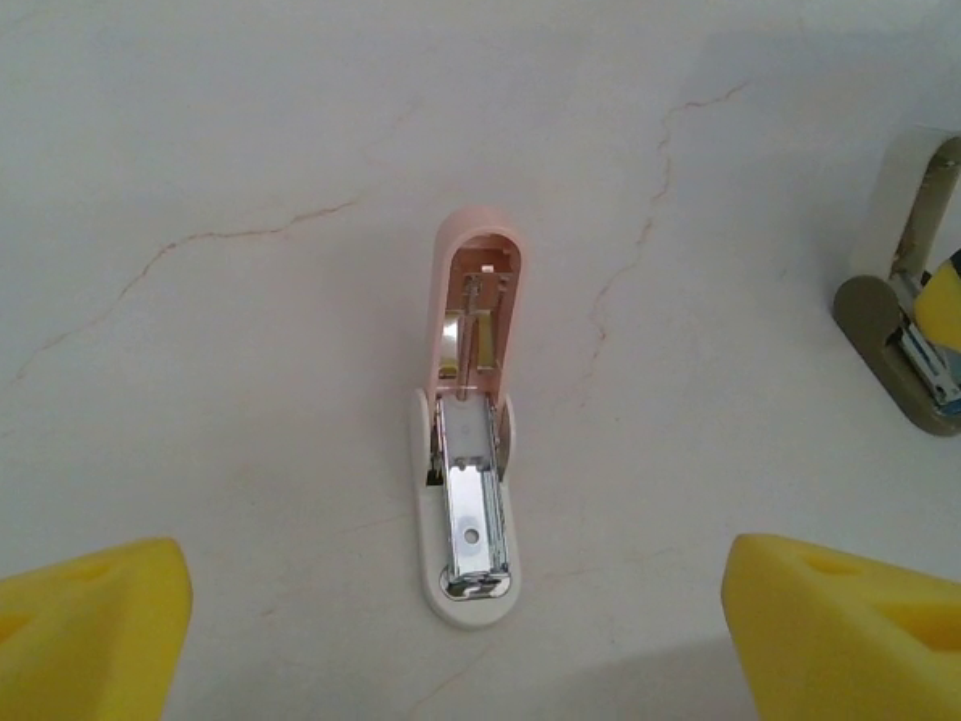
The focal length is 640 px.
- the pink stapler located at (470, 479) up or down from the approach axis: down
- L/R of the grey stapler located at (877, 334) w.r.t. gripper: right
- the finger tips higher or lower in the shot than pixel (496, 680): higher
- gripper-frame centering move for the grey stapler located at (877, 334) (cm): 16.3 to the right, 3.3 down
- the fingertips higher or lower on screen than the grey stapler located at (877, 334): lower
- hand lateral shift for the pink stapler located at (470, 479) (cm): 0.5 to the right
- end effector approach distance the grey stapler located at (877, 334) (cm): 14.9
